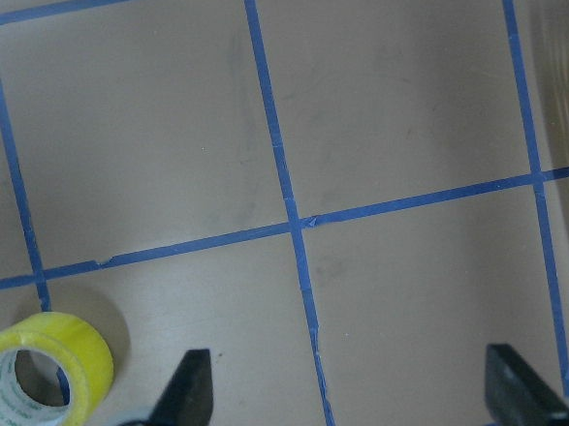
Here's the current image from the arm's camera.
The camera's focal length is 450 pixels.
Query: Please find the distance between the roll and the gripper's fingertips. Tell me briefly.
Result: My estimate: 335 mm.
